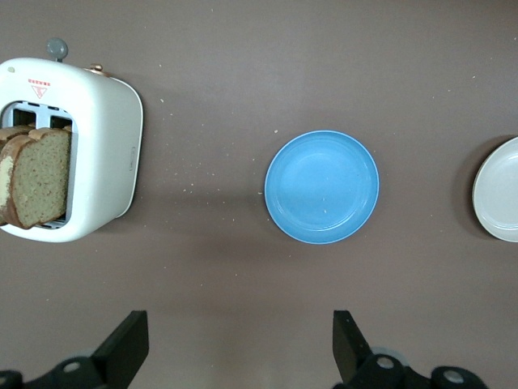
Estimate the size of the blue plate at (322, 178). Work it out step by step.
Actual span ≈ 19.8 cm
Edge pixels: (321, 130), (321, 243)
Apparent span = 243 - 130 = 113 px
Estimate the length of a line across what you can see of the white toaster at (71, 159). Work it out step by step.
Actual span ≈ 21.3 cm
Edge pixels: (71, 66), (71, 240)
Apparent span = 240 - 66 = 174 px
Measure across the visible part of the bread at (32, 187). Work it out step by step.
Actual span ≈ 10.8 cm
Edge pixels: (30, 227), (36, 129)
Apparent span = √((36 - 30)² + (227 - 129)²) = 98 px
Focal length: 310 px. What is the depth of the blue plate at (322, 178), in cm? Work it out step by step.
Distance = focal length × actual span / apparent span = 310 × 19.8 / 113 = 54.3 cm
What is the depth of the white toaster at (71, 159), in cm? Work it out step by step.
Distance = focal length × actual span / apparent span = 310 × 21.3 / 174 = 37.9 cm
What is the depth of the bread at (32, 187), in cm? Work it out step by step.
Distance = focal length × actual span / apparent span = 310 × 10.8 / 98 = 34.2 cm
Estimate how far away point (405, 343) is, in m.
0.64
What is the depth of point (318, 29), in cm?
50.7
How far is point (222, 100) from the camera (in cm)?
52.4
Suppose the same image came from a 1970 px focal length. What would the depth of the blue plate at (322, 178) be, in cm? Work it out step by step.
Distance = focal length × actual span / apparent span = 1970 × 19.8 / 113 = 345.2 cm
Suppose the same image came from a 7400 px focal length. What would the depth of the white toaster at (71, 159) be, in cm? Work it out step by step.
Distance = focal length × actual span / apparent span = 7400 × 21.3 / 174 = 905.9 cm
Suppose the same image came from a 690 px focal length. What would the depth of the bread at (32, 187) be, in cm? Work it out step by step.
Distance = focal length × actual span / apparent span = 690 × 10.8 / 98 = 76.0 cm
